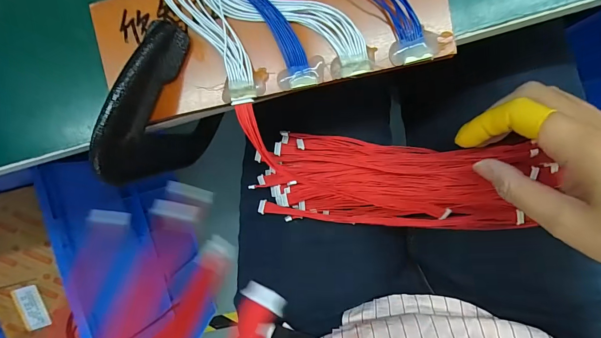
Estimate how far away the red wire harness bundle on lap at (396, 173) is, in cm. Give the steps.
Edges: (246, 136), (559, 179)
Physical size ≈ 27.3 cm
Size in pixels = √((559 − 246)² + (179 − 136)²) = 316 px
Focal length ≈ 330 px
Distance = focal length × physical size ÷ size in pixels = 330 × 27.3 ÷ 316 = 28.5 cm
